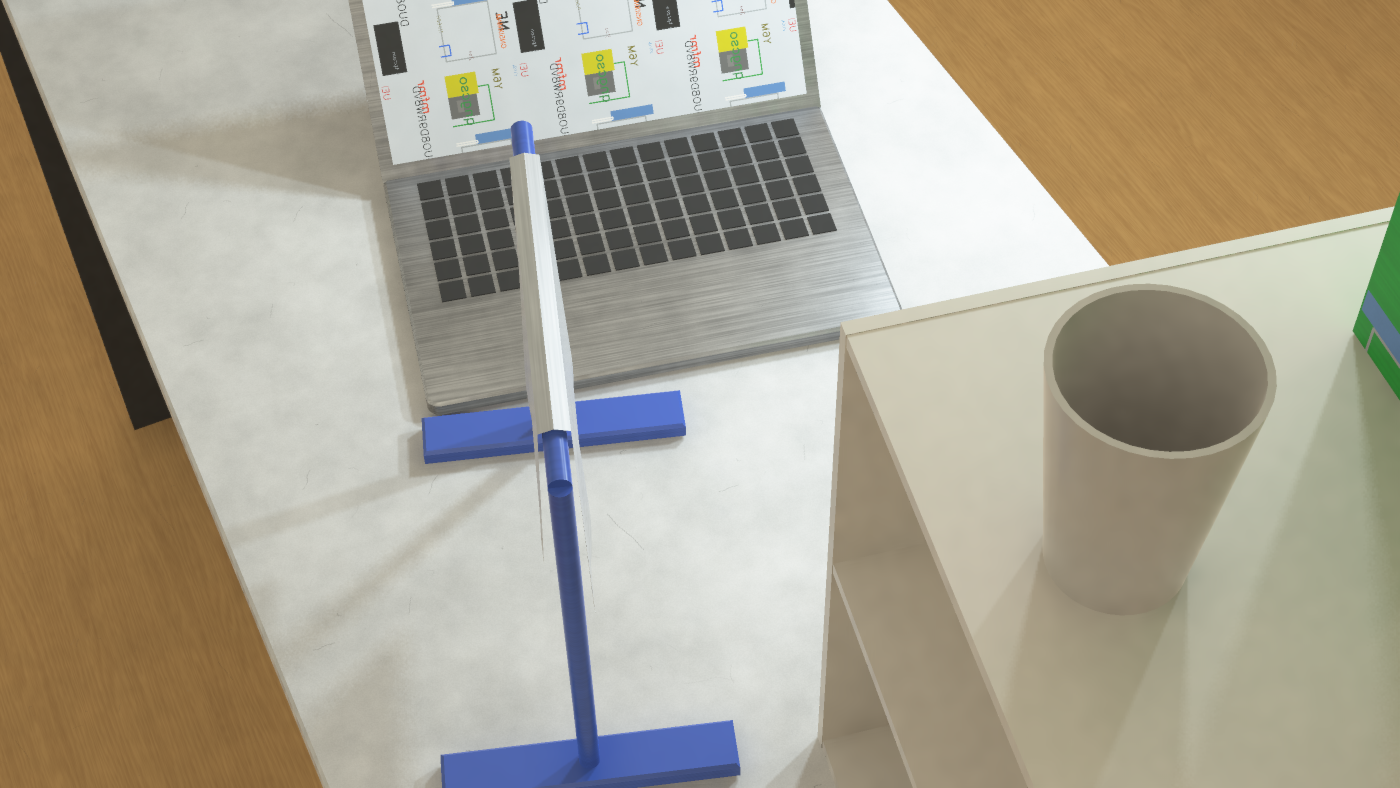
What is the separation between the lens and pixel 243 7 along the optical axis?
5.094ft

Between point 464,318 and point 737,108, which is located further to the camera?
point 737,108

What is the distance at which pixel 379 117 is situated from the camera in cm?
140.4

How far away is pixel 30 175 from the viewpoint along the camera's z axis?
8.030ft

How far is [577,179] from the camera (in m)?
1.41

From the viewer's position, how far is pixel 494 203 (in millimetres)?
1399

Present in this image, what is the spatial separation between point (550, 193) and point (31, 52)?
1.380 ft

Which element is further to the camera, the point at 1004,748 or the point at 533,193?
the point at 533,193

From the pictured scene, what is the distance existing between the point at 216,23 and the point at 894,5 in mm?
1254

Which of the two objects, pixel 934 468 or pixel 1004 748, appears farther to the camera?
pixel 1004 748

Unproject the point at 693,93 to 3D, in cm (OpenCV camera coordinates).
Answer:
(-0.4, -20.7, 143.8)

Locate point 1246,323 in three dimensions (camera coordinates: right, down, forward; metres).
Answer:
(0.192, -0.025, 0.735)

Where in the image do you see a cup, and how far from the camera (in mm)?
[1150,399], 782 mm

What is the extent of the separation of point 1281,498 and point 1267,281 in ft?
0.39

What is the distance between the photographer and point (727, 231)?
4.524 ft

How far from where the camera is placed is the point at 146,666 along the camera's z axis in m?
2.01

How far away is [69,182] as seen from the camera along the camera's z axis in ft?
6.34

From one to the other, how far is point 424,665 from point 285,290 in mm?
312
